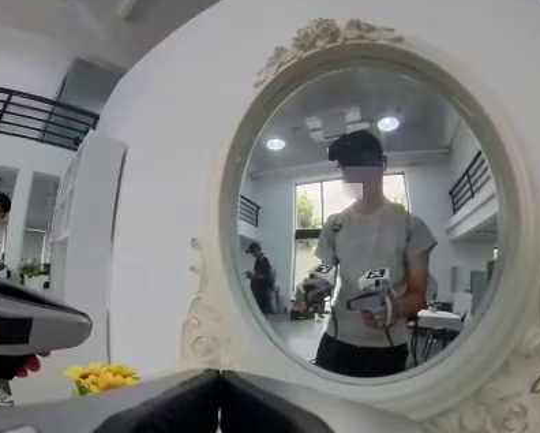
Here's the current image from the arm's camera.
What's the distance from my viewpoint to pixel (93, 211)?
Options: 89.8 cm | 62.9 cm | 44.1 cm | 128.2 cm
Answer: 89.8 cm
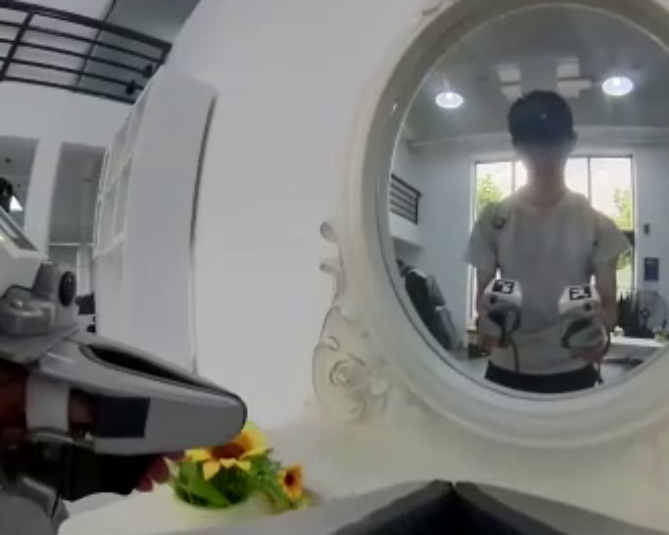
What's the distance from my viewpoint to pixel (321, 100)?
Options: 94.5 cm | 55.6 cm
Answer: 55.6 cm
